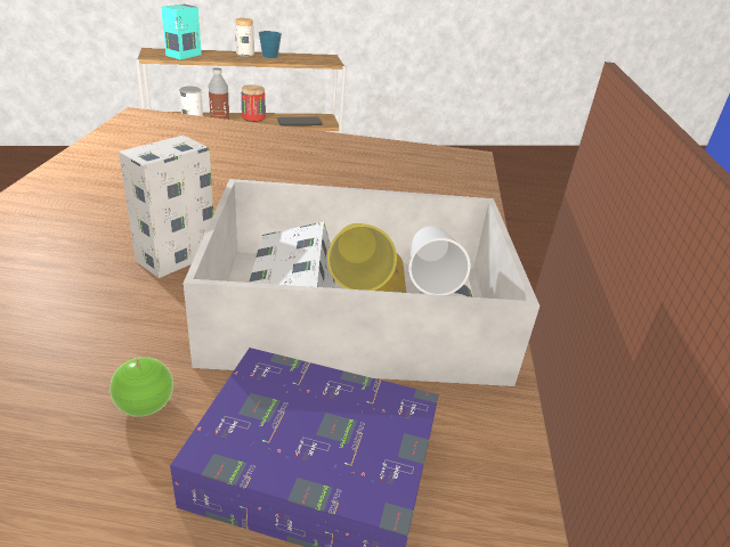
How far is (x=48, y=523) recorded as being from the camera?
1.639 feet

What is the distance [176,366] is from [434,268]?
0.34m

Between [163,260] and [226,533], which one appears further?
[163,260]

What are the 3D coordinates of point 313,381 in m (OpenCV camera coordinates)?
(-0.052, 0.109, 0.586)

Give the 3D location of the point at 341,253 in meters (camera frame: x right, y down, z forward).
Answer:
(-0.031, -0.027, 0.779)

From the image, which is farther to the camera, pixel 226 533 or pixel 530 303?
pixel 530 303

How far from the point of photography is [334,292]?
2.015 ft

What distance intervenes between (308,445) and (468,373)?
0.780ft

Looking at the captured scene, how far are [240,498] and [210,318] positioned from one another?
211 millimetres

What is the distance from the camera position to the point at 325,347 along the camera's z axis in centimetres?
65.5

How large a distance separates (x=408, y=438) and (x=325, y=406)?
0.09 metres

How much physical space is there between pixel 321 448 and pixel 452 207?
442 millimetres

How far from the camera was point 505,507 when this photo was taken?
552mm

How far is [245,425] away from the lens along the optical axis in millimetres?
531

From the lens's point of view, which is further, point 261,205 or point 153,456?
point 261,205

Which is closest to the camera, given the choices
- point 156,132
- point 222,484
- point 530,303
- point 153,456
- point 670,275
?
point 222,484

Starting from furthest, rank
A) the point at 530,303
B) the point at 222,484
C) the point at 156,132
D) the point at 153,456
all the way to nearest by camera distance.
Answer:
the point at 156,132 > the point at 530,303 > the point at 153,456 > the point at 222,484

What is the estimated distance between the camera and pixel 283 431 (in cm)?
52.9

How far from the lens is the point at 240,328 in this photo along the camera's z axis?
0.64 meters

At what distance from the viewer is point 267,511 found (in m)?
0.49

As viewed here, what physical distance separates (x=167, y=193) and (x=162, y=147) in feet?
0.20

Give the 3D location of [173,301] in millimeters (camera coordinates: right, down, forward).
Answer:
(-254, 37, 771)

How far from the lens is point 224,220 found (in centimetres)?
75.8
